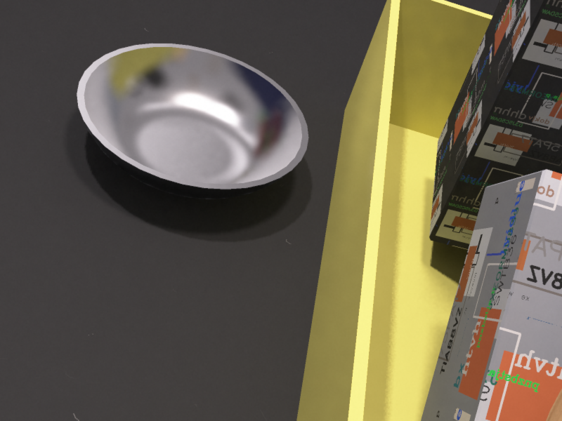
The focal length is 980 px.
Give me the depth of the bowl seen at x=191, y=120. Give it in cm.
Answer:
45.9
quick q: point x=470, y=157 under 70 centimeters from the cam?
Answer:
yes
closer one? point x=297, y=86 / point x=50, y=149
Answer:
point x=50, y=149
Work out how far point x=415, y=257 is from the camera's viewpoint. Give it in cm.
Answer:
43.0
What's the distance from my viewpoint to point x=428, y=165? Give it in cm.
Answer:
48.5
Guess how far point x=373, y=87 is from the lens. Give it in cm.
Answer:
41.8
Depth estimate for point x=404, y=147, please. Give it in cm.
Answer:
49.2
